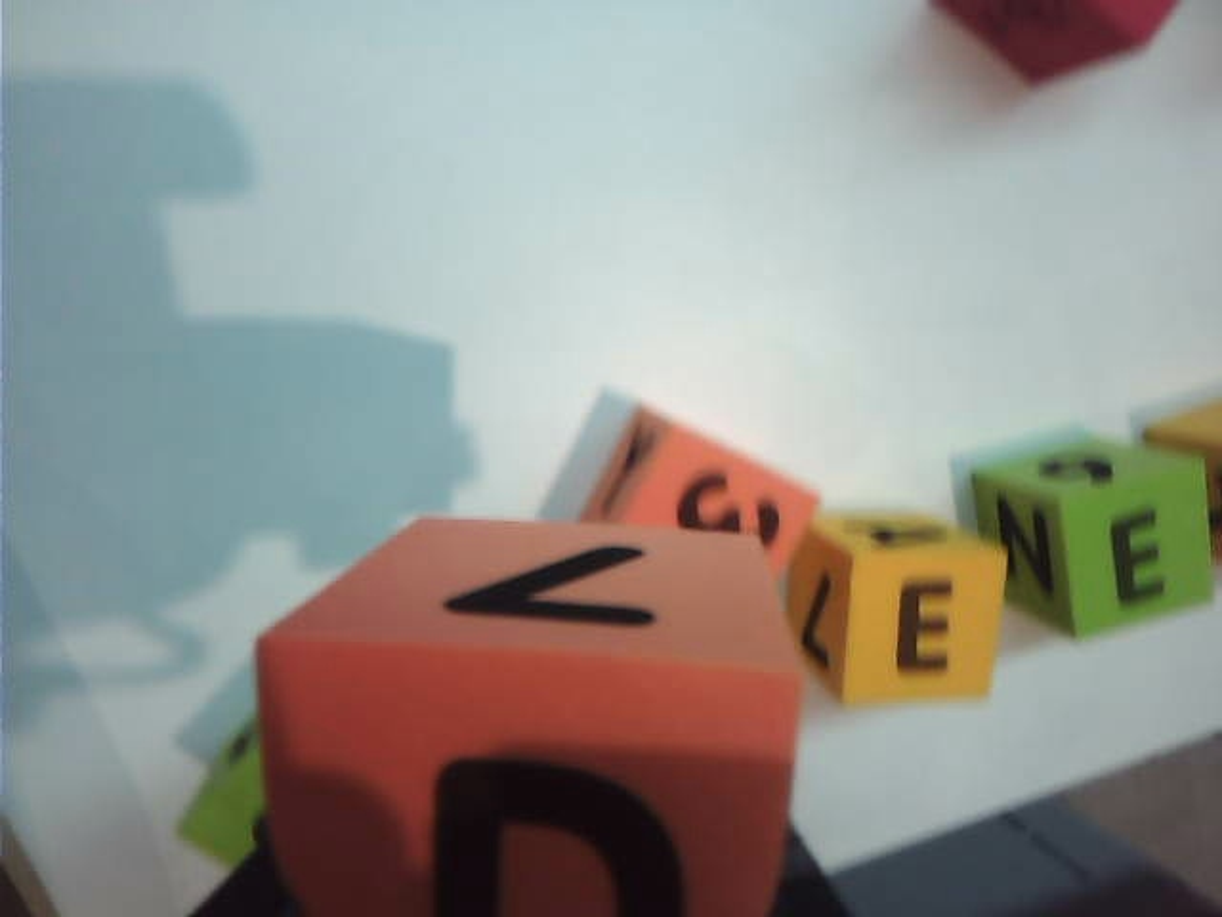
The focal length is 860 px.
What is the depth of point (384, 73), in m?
0.257
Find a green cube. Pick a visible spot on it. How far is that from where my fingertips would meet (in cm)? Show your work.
Where the fingertips would meet: at (542, 808), depth ~ 9.5 cm
Green cube: at (1100, 524), depth ~ 27.0 cm
Forward = object depth - fingertip depth = 27.0 - 9.5 = 17.5 cm
Right of the fingertips ~ 15.6 cm
Down from the fingertips ~ -1.8 cm
Straight-line distance = sqrt(forward**2 + right**2 + down**2) = sqrt(17.5**2 + 15.6**2 + (-1.8)**2) = 23.5 cm
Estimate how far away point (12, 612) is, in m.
0.267
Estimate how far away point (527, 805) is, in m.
0.082
